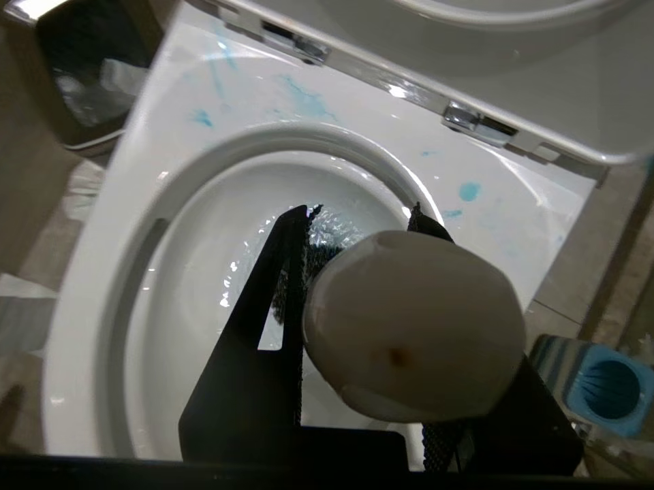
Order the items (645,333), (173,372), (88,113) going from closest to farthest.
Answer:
(173,372)
(88,113)
(645,333)

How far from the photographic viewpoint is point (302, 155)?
452mm

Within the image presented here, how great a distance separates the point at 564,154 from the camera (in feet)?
1.172

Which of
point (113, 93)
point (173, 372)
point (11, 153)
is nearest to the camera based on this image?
point (173, 372)

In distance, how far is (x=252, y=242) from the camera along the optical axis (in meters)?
0.522

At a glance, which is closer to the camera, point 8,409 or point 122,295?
point 122,295

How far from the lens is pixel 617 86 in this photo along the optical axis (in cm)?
27.7

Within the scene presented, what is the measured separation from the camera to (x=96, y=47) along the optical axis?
610 mm

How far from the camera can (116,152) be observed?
0.390 meters

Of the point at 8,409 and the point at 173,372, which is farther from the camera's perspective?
the point at 8,409

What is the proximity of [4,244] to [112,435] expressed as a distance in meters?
0.529

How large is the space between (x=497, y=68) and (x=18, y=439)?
947mm

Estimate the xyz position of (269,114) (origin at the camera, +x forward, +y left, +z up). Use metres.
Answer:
(0.389, 0.051, 0.115)

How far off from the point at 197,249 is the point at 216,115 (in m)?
0.165

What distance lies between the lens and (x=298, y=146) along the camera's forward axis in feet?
1.430

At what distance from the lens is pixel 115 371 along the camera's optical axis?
16.04 inches

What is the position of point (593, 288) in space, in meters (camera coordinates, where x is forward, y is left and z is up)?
(0.783, -0.471, -0.076)

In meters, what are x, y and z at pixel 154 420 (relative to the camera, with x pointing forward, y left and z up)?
(0.440, 0.175, -0.178)

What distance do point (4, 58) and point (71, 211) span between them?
295mm

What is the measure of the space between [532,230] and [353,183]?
0.574 ft

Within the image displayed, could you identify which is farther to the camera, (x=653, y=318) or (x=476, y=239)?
(x=653, y=318)

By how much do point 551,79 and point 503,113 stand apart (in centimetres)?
5.3

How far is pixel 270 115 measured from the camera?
38.9 centimetres
